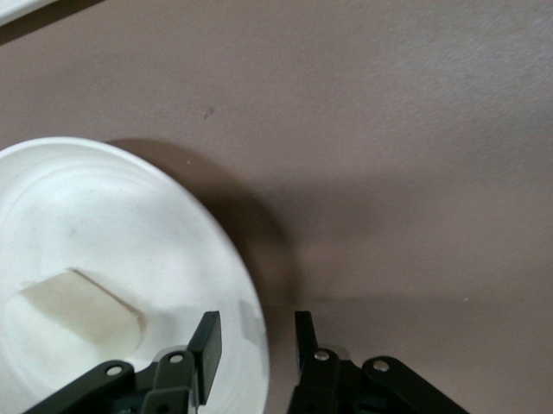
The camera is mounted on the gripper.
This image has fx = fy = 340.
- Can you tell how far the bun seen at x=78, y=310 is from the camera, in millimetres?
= 186
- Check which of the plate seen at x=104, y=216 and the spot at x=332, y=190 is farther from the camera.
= plate seen at x=104, y=216
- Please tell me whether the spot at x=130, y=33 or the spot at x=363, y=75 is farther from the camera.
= spot at x=130, y=33
